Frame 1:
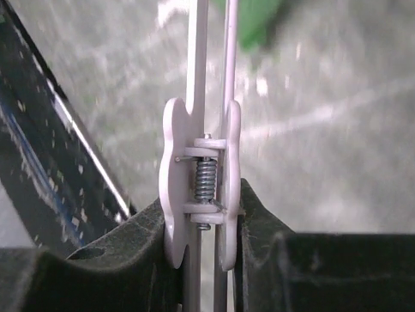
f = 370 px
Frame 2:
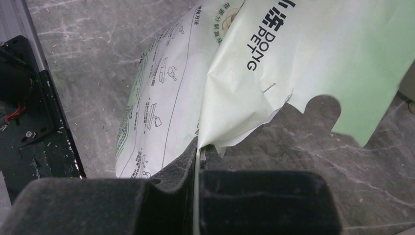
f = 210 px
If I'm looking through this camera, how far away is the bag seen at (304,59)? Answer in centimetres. 14.3 cm.
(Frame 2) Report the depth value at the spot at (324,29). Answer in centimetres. 14.2 cm.
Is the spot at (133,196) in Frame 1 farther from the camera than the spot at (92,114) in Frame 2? No.
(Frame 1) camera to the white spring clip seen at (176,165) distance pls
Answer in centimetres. 10.2 cm.
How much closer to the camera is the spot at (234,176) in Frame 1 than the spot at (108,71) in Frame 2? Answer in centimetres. 26.0 cm.
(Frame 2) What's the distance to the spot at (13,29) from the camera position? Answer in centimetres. 39.7 cm.
